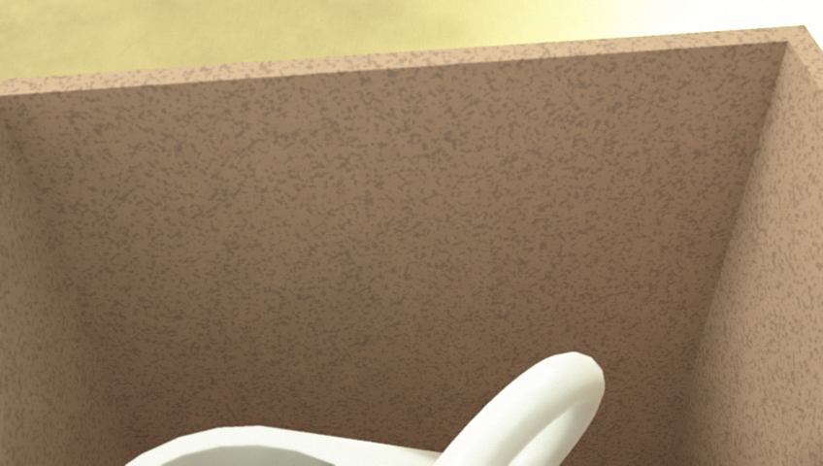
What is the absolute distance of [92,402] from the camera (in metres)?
0.283

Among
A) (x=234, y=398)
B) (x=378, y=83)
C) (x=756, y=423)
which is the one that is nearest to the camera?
(x=378, y=83)

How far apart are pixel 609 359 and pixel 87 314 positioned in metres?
0.161

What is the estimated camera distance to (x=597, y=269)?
11.17 inches

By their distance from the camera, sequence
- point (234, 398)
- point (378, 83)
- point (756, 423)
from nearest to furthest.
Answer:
1. point (378, 83)
2. point (756, 423)
3. point (234, 398)

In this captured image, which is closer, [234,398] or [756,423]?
[756,423]

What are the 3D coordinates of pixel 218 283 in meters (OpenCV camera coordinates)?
(-0.054, 0.014, 0.274)

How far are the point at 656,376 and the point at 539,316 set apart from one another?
5.5 centimetres

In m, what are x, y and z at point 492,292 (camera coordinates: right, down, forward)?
(0.024, 0.018, 0.287)

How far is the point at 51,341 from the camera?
25.1cm

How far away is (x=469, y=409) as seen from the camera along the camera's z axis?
1.071ft

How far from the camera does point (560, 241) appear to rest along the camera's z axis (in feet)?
0.899

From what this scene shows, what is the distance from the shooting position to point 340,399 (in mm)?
316

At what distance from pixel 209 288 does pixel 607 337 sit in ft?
0.406

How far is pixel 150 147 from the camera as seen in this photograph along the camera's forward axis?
0.782 ft

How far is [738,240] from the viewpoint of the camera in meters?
0.274

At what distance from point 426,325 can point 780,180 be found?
10.9cm

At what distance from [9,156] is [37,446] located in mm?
70

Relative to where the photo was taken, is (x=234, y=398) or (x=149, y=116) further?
(x=234, y=398)

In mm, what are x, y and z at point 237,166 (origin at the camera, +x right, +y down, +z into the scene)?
(-44, -17, 245)

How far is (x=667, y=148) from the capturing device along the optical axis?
0.253 m

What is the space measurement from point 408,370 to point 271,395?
1.76 inches
